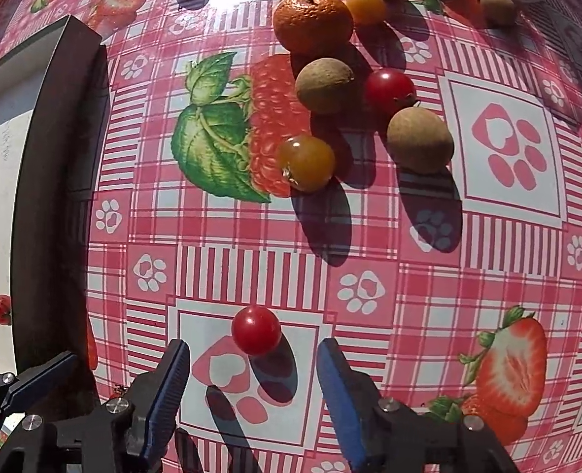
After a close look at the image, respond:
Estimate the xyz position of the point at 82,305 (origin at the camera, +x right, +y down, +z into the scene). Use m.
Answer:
(-0.116, 0.037, 0.138)

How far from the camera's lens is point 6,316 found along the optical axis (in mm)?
126

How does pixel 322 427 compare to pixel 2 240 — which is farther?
pixel 2 240

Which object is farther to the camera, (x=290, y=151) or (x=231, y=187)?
(x=231, y=187)

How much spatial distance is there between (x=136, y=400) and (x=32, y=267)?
0.113 meters

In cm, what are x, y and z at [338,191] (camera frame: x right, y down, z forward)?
(2.0, -1.9, 12.6)

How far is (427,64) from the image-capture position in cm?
12.5

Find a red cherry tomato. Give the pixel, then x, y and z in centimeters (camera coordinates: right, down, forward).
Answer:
[256,330], at (-1.3, 3.6, 11.1)

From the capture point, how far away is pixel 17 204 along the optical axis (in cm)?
10.8

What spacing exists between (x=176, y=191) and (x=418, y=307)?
12.0cm

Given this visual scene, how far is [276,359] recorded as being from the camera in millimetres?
124

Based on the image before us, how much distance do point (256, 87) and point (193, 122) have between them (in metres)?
0.035

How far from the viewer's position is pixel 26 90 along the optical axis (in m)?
0.154

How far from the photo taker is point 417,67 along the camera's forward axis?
12.5cm

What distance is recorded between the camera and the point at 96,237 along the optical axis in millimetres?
139

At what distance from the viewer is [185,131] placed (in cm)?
13.6

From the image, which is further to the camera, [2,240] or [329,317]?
[2,240]

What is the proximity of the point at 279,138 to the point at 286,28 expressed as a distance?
52 mm
